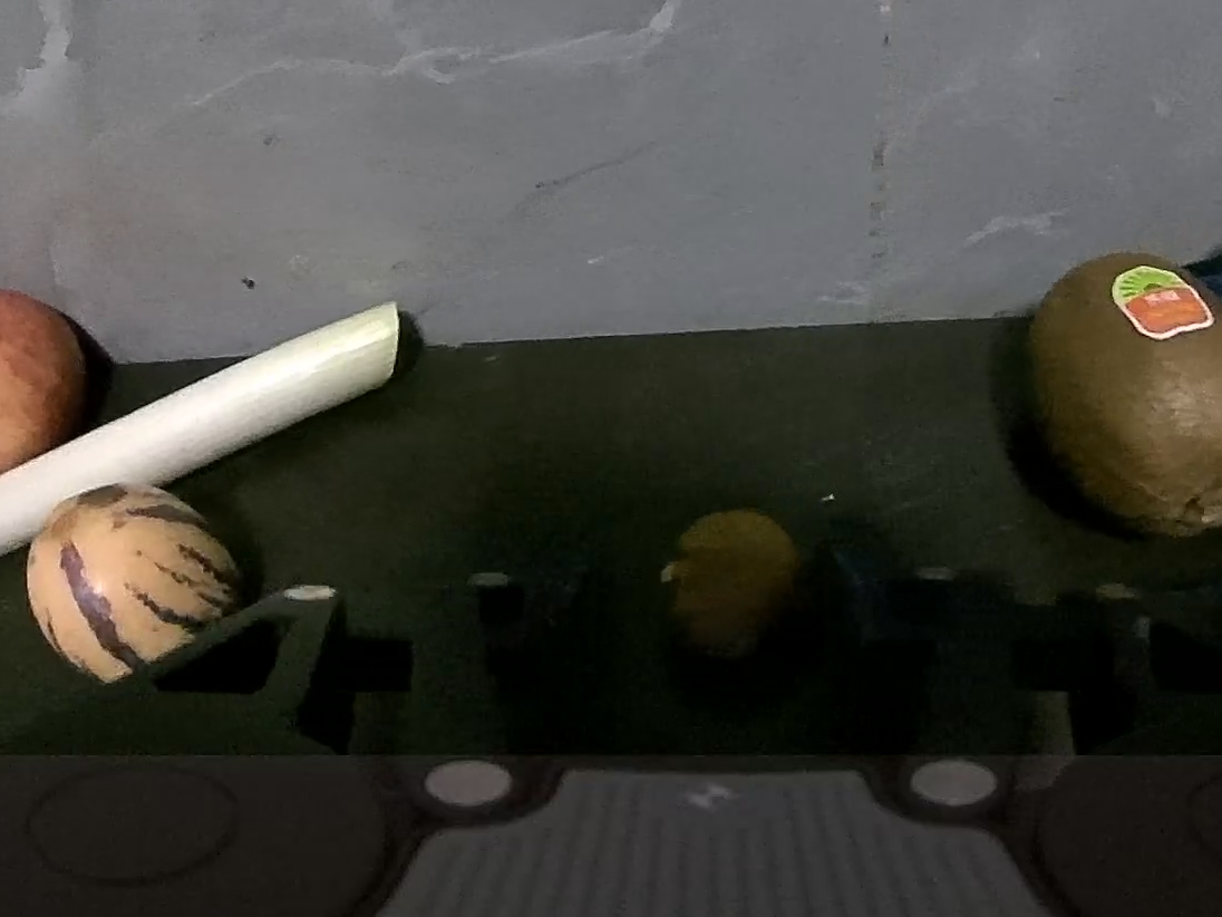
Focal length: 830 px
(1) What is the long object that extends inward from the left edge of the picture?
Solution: A pale white-green vegetable stalk
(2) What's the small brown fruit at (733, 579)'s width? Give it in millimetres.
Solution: 24
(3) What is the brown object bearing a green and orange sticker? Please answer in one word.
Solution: Kiwi
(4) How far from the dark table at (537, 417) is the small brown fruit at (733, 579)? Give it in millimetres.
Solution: 75
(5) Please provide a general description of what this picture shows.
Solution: Several pieces of produce rest on a dark surface in front of a grey, marbled wall, with parts of a gripper visible along the bottom.
